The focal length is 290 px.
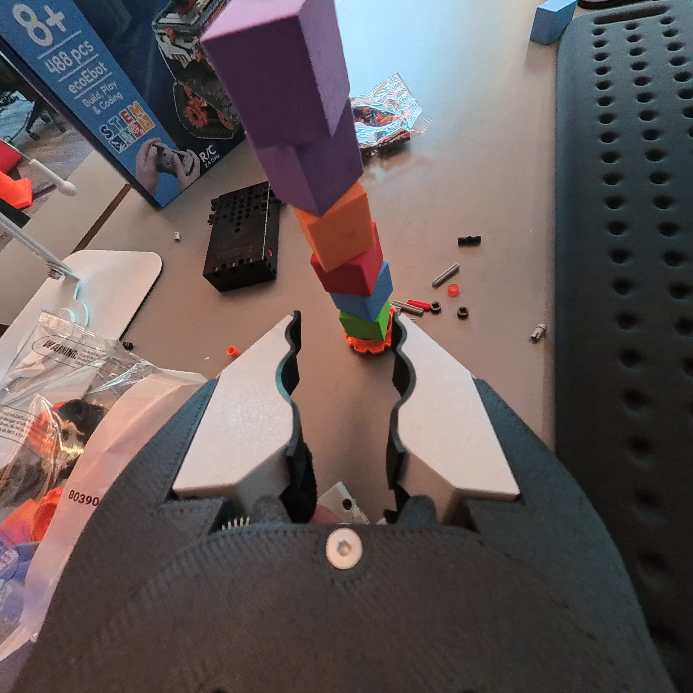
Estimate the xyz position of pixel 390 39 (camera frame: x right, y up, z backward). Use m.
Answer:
(0.060, 0.420, -0.398)

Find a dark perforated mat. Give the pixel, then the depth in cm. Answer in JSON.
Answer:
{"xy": [630, 262], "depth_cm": 16.4}

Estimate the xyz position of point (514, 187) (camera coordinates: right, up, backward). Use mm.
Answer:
(135, 128, -233)

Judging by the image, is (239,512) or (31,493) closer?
(239,512)

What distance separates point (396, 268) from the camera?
0.749ft

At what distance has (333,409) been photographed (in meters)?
0.191

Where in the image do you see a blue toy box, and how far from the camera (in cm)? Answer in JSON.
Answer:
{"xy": [112, 97], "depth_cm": 27.1}

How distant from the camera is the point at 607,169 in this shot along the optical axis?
0.639ft

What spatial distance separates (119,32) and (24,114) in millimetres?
5105

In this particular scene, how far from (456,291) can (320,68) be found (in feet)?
0.523

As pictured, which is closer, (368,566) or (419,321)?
(368,566)

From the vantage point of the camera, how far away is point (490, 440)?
0.072 meters

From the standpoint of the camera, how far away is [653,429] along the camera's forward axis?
0.423 feet

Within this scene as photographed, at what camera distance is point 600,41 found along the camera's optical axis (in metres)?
0.255

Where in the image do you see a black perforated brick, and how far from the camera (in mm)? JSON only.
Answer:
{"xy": [243, 243], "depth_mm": 249}

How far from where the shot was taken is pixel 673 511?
11.6 centimetres

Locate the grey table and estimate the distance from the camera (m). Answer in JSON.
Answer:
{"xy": [469, 157], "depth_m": 0.261}

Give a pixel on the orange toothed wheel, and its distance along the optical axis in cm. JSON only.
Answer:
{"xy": [365, 343], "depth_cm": 19.3}

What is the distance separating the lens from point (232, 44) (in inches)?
2.55

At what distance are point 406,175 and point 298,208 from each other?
21.5 cm

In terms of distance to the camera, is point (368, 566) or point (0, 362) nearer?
point (368, 566)

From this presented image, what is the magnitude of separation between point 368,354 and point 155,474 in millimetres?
151

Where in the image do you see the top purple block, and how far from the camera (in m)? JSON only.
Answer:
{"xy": [277, 71], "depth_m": 0.067}
